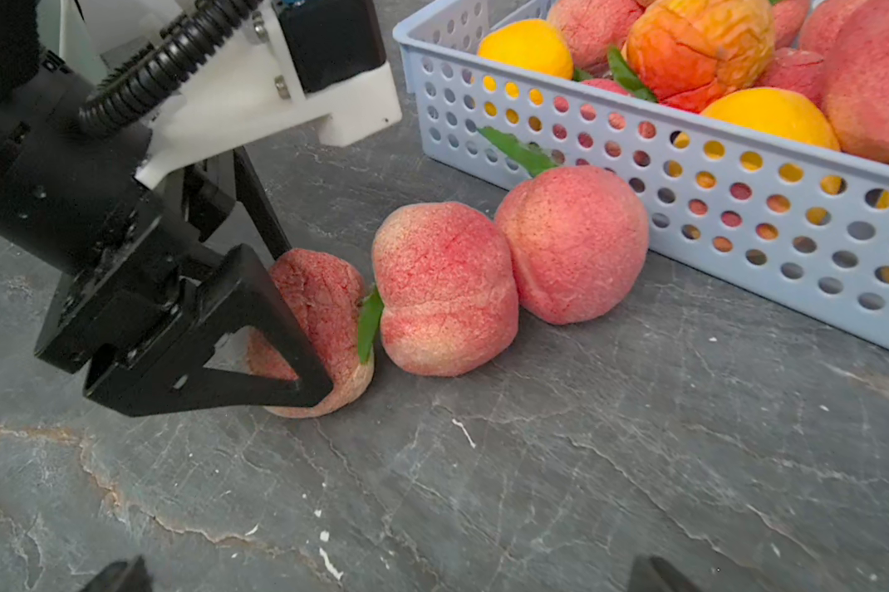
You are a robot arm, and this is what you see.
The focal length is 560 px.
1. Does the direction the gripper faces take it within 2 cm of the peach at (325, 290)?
no
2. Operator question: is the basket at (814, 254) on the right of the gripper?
yes
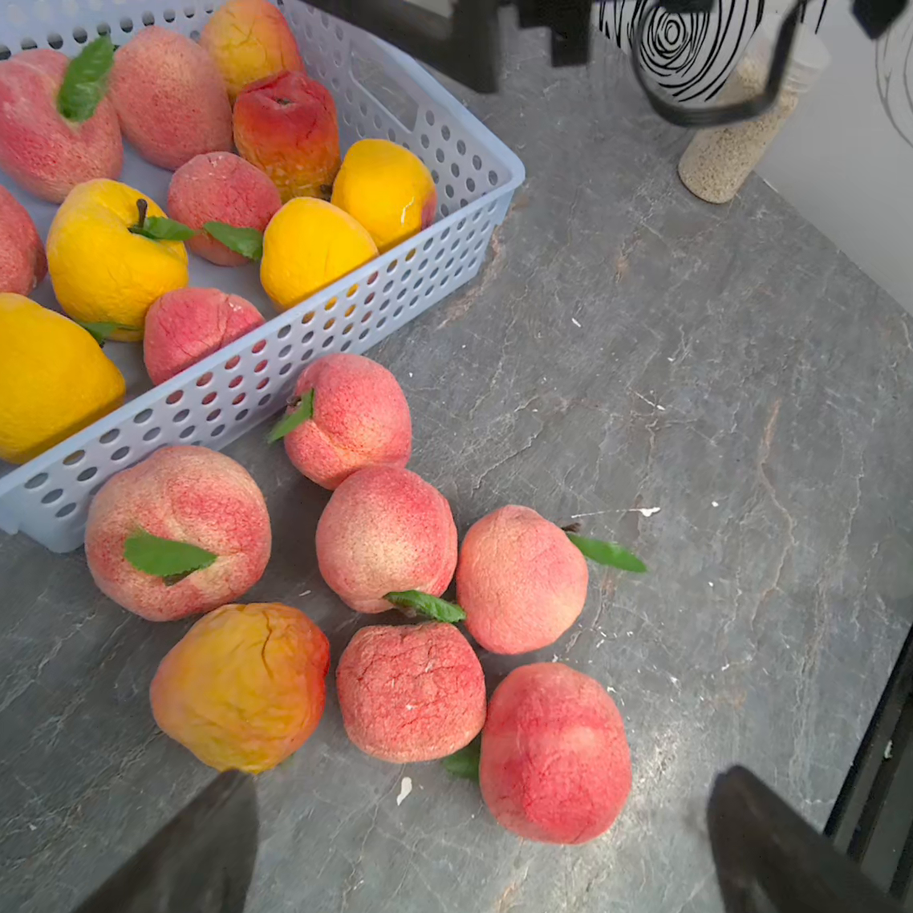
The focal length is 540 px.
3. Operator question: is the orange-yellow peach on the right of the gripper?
no
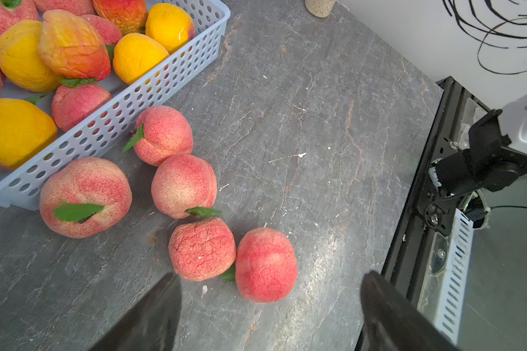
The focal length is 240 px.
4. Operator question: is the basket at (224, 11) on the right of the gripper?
no
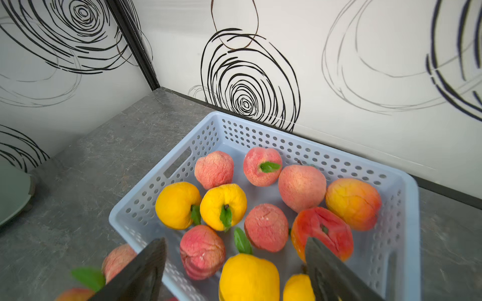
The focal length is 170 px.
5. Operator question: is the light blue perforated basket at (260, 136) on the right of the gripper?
yes
